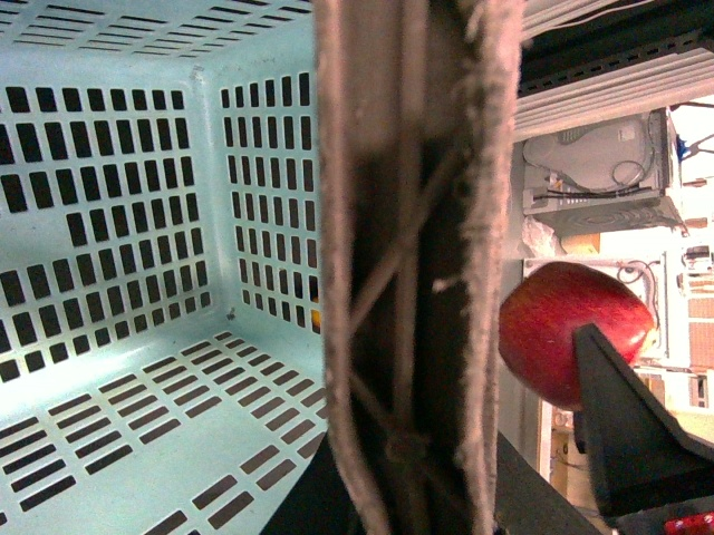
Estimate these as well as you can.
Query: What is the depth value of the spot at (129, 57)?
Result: 25.8 cm.
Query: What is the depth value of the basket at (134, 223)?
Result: 29.4 cm.
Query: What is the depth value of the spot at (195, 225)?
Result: 32.7 cm.
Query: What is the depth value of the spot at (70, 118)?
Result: 25.2 cm.
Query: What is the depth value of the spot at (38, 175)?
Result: 24.9 cm.
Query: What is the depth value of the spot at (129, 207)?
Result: 29.0 cm.
